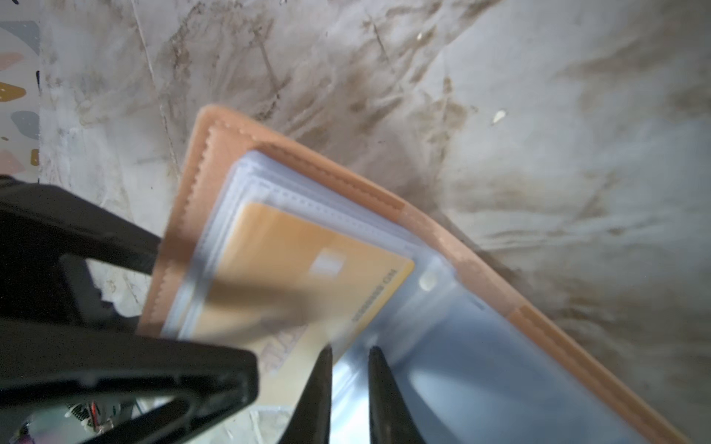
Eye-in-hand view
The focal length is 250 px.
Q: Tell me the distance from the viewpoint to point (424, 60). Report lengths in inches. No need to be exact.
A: The depth is 3 inches.
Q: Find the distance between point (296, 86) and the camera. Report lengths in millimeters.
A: Close to 110 millimeters.
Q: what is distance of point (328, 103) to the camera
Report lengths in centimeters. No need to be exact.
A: I'd say 10 centimeters.
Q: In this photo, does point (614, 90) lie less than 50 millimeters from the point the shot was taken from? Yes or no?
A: no
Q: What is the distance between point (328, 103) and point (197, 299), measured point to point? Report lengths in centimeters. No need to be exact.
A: About 8 centimeters.
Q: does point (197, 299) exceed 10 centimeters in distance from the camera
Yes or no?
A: no
